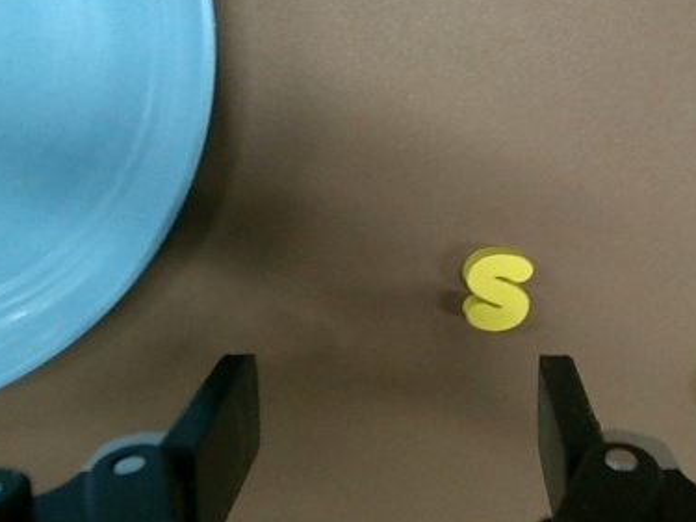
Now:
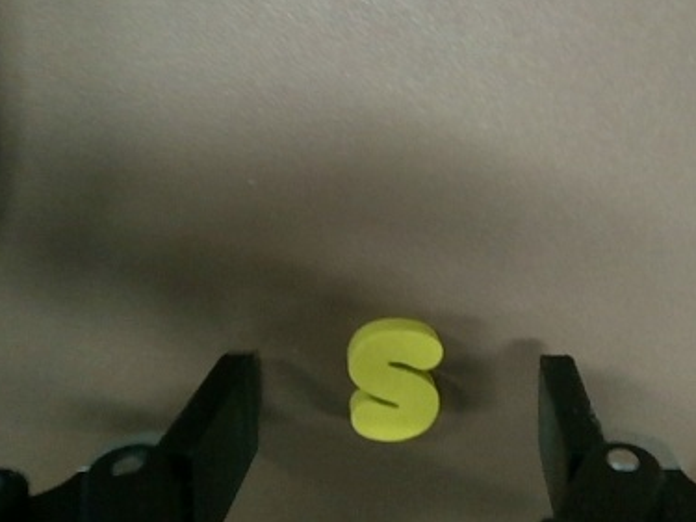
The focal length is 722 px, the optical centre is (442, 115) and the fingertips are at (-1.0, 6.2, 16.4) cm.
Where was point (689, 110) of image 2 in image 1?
out of view
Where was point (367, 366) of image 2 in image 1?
[479, 279]
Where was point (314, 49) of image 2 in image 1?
[448, 55]
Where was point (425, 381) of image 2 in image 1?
[520, 290]
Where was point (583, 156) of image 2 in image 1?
[635, 135]
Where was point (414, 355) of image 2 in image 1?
[513, 272]
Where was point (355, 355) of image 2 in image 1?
[471, 271]
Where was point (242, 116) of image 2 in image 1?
[396, 101]
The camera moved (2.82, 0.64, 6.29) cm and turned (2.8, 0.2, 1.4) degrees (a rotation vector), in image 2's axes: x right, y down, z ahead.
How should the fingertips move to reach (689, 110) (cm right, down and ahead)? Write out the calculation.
Match in image 1: out of view, so can't triangulate
Depth by eye ≈ 16.7 cm
Right of the camera = (x - centre x) * depth / focal length = (689 - 442) * 16.7 / 722 = 5.7 cm
Down from the camera = (y - centre y) * depth / focal length = (110 - 115) * 16.7 / 722 = -0.1 cm
From the fingertips = (right, down, depth) - fingertips = (5.7, -0.1, 16.7) - (-1.0, 6.2, 16.4) = (6.7, -6.3, 0.3) cm
Between the fingers? no
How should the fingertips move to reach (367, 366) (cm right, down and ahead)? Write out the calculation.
Match in image 1: (479, 279)
Lens distortion: small
Without the rotation = (479, 279) rotated by (-2.8, -0.2, -1.4) degrees = (481, 316)
Shift in x = 481 - 367 = 114 px
Pixels from centre = 481 - 442 = 39 px
Depth = (focal length * move right - pixels from centre * move ahead) / shift = (722 * 2.82 - 39 * 6.29) / 114 = (2036.04 - 245.31) / 114 = 1790.73 / 114 = 15.7 cm
Right of the camera = (x - centre x) * depth / focal length = (367 - 442) * 15.7 / 722 = -1.6 cm
Down from the camera = (y - centre y) * depth / focal length = (366 - 115) * 15.7 / 722 = 5.5 cm
From the fingertips = (right, down, depth) - fingertips = (-1.6, 5.5, 15.7) - (-1.0, 6.2, 16.4) = (-0.6, -0.7, -0.7) cm
Between the fingers? yes
